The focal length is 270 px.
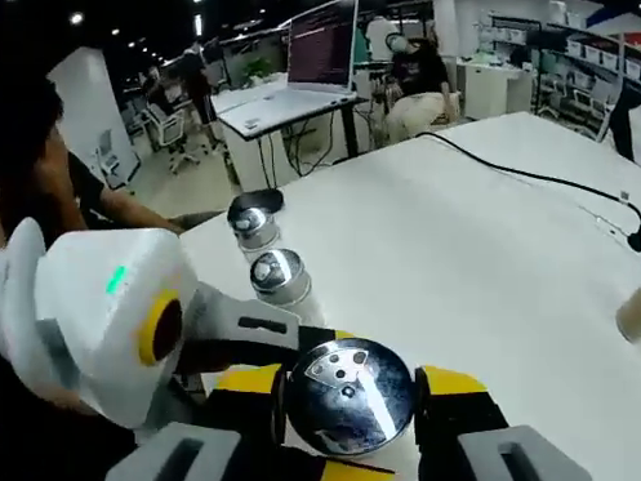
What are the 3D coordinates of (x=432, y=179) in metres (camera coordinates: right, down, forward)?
(0.195, -0.108, 0.439)

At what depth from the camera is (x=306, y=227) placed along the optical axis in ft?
1.303

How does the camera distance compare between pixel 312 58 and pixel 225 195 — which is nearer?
pixel 312 58

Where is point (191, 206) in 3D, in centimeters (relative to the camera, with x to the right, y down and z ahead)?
(-122.0, -31.6, 234.3)

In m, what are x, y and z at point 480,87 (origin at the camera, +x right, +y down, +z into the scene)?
(1.877, -1.903, 2.485)

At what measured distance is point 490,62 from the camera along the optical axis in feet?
8.329

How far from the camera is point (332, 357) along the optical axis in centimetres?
11.2

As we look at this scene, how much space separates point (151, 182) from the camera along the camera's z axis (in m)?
3.246

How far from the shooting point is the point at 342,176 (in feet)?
1.648

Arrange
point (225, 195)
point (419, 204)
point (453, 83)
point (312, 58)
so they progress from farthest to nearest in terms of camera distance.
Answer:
point (225, 195) > point (453, 83) > point (312, 58) > point (419, 204)

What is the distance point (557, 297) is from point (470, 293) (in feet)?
0.374

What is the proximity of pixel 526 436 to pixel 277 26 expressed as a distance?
5.459m

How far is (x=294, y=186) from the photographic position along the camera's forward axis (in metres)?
0.504

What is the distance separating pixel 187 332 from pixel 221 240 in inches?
12.47

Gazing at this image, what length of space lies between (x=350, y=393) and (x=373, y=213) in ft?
1.049

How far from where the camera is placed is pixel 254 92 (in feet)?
7.040

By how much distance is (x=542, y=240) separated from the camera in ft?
0.922

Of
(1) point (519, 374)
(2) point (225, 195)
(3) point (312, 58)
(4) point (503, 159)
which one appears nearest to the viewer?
(1) point (519, 374)

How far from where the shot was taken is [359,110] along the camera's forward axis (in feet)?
5.960

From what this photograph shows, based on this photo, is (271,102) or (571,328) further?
(271,102)

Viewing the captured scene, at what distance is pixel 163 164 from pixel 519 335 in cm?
471.4

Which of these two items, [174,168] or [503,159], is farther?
[174,168]

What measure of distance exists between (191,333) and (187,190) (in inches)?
117.09
